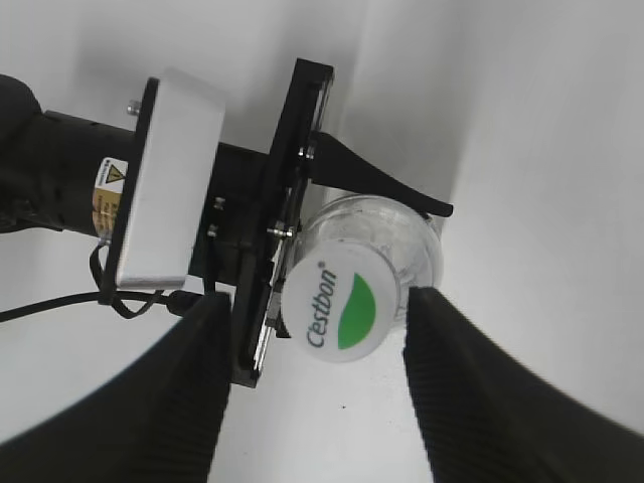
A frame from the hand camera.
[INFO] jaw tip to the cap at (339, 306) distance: 1 cm
